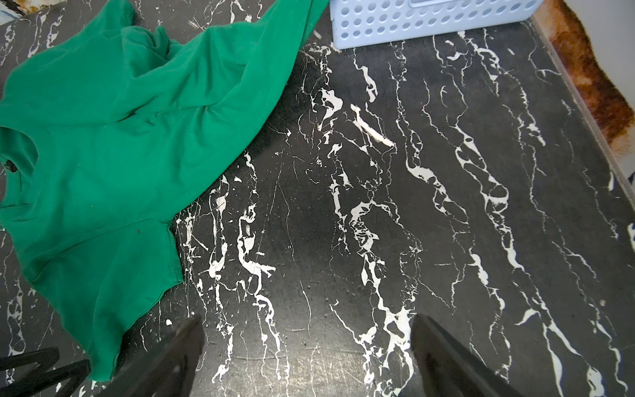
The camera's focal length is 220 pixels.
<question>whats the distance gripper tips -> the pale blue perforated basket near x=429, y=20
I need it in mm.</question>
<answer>338 mm.</answer>
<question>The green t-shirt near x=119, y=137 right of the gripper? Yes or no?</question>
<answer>No.</answer>
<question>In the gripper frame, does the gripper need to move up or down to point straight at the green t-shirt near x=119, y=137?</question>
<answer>Up.</answer>
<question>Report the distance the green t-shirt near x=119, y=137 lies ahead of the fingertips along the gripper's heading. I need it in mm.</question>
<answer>242 mm.</answer>
